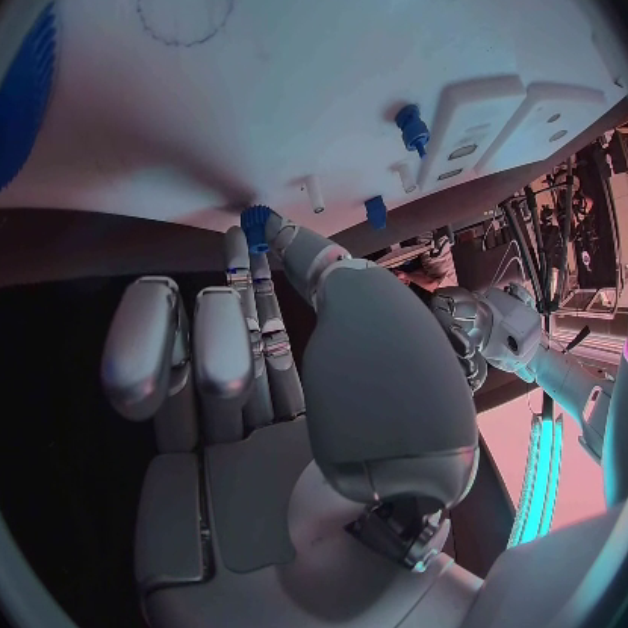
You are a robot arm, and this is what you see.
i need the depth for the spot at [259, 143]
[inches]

3.0 inches or so.

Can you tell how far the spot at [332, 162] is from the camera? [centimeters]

About 10.9 centimeters.

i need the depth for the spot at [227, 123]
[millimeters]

That's 59 millimeters.

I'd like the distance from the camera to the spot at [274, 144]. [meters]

Roughly 0.080 meters.

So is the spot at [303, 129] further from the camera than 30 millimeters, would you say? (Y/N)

Y

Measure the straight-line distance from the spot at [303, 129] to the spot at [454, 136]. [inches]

My estimate is 3.8 inches.

